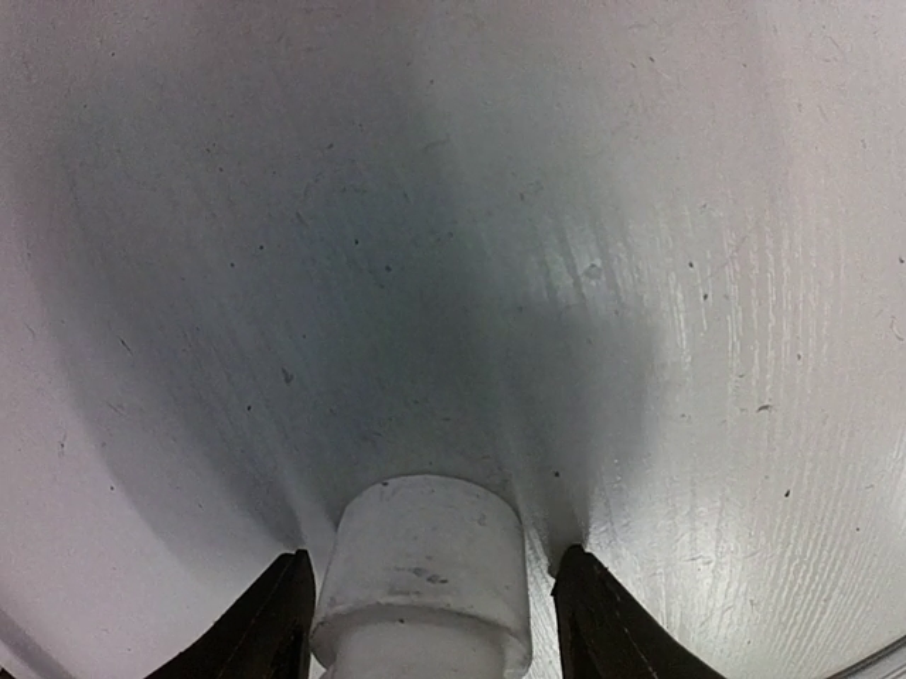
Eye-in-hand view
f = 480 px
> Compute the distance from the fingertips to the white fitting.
1.2 inches
